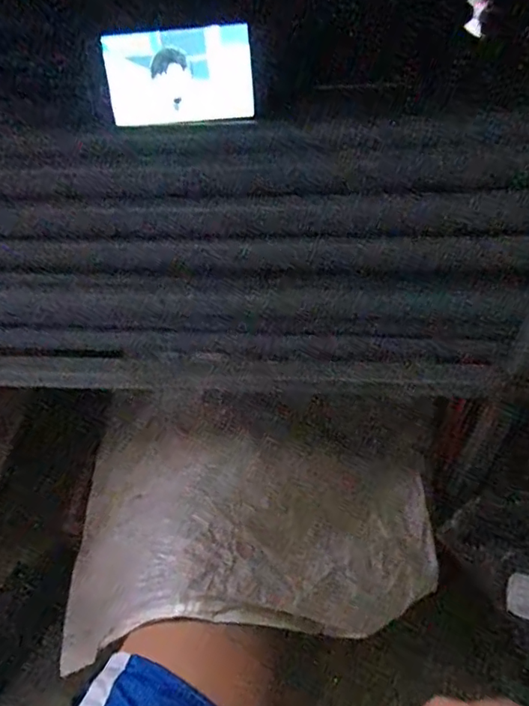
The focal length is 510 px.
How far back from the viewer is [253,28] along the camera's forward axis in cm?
43.6

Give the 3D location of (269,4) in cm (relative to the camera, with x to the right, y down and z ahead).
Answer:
(0.4, -29.2, 43.0)

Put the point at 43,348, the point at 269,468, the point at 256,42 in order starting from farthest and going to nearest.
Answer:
the point at 269,468, the point at 43,348, the point at 256,42

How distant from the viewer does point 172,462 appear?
63.3cm

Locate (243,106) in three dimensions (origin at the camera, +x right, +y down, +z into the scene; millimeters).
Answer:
(-19, -223, 464)

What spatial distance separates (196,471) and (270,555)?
132mm

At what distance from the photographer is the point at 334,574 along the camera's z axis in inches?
21.00

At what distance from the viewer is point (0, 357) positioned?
21.41 inches

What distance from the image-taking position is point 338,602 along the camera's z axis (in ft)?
1.68

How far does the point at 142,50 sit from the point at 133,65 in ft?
0.05

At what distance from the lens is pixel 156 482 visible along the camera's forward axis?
62.4 cm

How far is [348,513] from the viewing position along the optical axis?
24.13 inches

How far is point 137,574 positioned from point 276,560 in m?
0.15

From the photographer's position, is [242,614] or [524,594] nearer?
[242,614]

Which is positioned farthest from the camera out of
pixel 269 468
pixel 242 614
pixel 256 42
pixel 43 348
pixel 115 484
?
pixel 115 484

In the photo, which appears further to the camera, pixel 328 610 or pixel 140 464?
pixel 140 464

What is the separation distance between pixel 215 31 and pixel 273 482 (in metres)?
0.47

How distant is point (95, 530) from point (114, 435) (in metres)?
0.15

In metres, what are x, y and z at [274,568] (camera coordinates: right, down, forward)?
(0.010, 0.221, 0.525)

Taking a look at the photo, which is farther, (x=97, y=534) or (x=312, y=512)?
(x=97, y=534)

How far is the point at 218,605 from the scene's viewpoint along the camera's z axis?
486 millimetres

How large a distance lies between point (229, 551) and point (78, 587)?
24.0cm

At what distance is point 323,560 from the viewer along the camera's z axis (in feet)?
1.79
